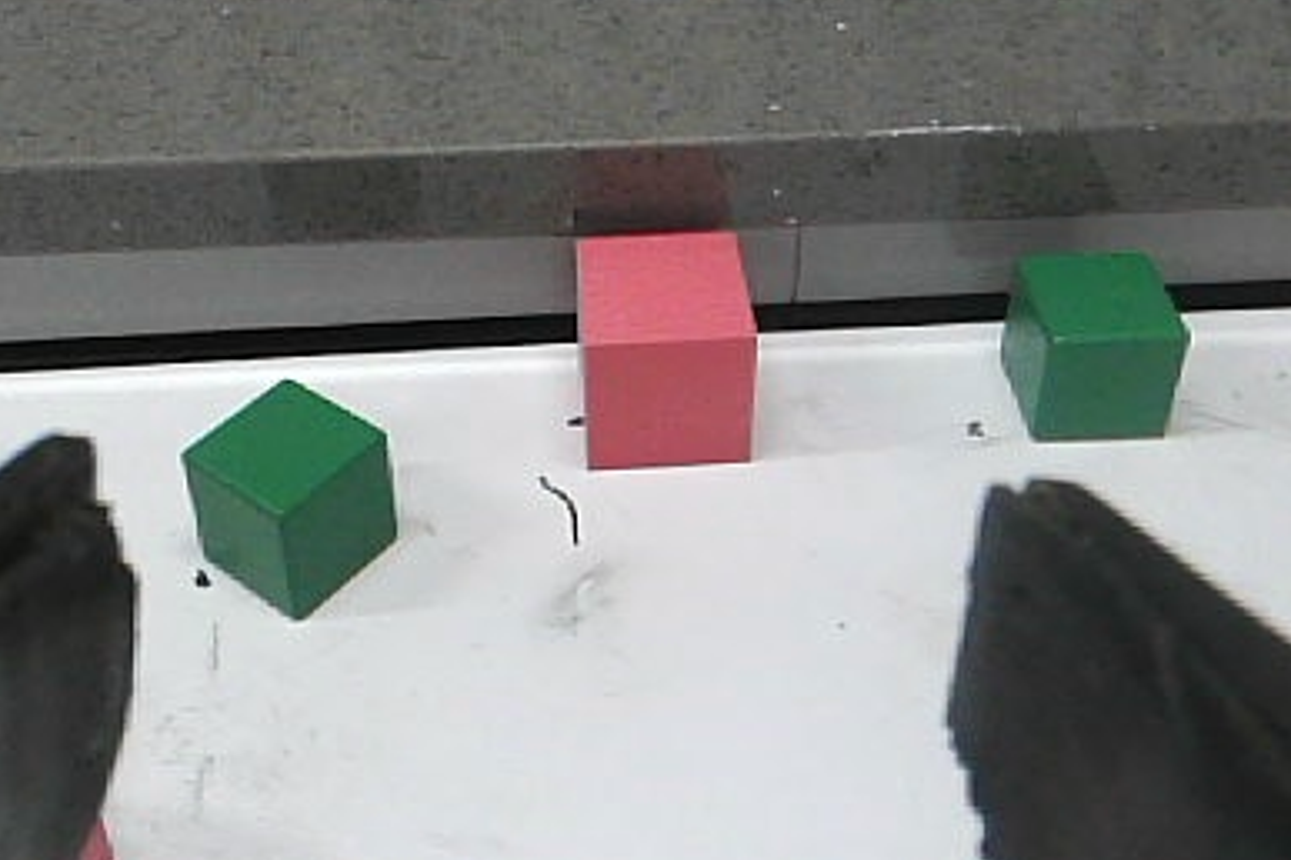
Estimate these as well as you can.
The real width of the pink cube at column 662, row 301 is roughly 0.06 m.
Lengthwise, the pink cube at column 662, row 301 comes in at around 0.08 m.
Seen from the camera, the pink cube at column 662, row 301 lies at a depth of 0.57 m.
